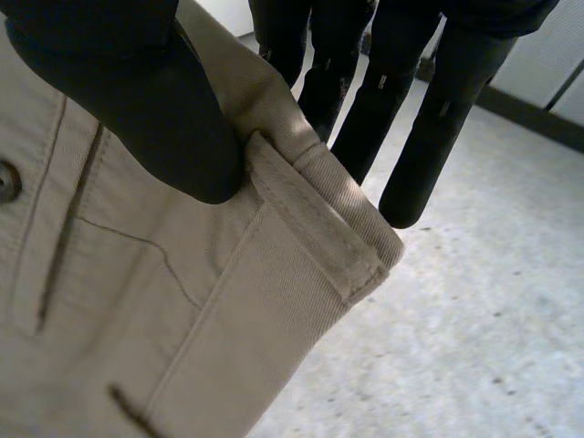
What is the depth value of pixel (556, 411)? Use centimeters. Round it. -> 54 centimetres
Determine the distance from pixel (465, 314) to pixel (295, 411). Use centimeters. Round it. -> 36 centimetres
Can you tell me whether pixel (465, 314) or pixel (458, 394) is closer to the camera? -> Pixel (458, 394)
Which is closer to the camera if you compare pixel (530, 362) and pixel (295, 411)? -> Pixel (295, 411)
Which has the lower depth value, pixel (460, 161) or pixel (530, 315)? -> Pixel (530, 315)
